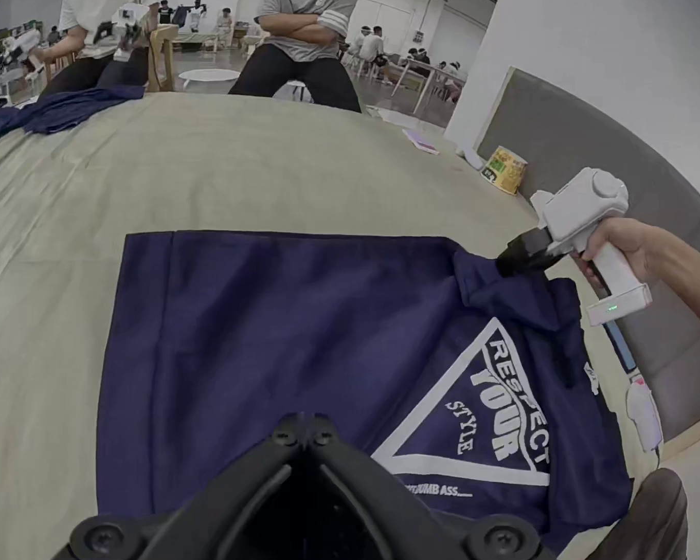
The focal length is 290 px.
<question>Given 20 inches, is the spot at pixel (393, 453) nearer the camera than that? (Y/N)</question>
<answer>Y.</answer>
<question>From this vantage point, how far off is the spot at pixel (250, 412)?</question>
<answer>7.3 inches.</answer>
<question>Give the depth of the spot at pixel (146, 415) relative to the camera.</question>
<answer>6.1 inches.</answer>
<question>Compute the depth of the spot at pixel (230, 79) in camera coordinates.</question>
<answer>39.1 inches.</answer>
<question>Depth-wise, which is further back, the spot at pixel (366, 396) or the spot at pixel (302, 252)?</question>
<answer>The spot at pixel (302, 252).</answer>
